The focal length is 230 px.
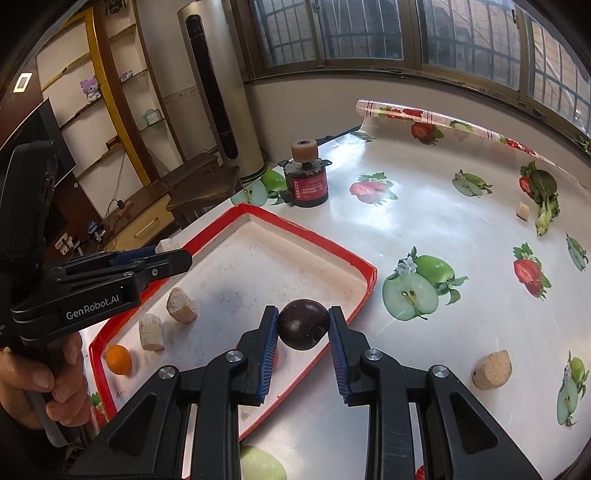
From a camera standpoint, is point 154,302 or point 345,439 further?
point 154,302

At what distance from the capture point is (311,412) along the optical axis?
5.94 inches

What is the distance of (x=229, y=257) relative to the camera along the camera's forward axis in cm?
27.3

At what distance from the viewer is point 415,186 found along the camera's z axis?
31.9cm

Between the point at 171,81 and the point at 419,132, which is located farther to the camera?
the point at 171,81

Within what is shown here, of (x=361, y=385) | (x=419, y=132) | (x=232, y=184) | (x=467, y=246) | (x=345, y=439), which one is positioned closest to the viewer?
(x=361, y=385)

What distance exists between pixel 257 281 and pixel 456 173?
39.5cm

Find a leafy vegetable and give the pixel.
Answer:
[543,195]

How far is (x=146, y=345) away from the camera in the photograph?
18.1 centimetres

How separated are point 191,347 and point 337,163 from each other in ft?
1.224

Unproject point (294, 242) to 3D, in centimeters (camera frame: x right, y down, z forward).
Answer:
(-0.9, -1.4, 26.8)

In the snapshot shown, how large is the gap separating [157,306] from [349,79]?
1464 millimetres

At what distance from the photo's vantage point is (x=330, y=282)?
0.229 m

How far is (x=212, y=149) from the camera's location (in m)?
1.838

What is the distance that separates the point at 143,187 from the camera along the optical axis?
1.602 m

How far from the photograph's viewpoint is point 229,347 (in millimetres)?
197

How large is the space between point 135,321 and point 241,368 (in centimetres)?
24.9

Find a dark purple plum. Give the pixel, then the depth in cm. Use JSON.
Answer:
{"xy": [303, 324], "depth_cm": 11.1}

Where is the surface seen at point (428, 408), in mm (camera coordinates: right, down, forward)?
(41, 50, 53)
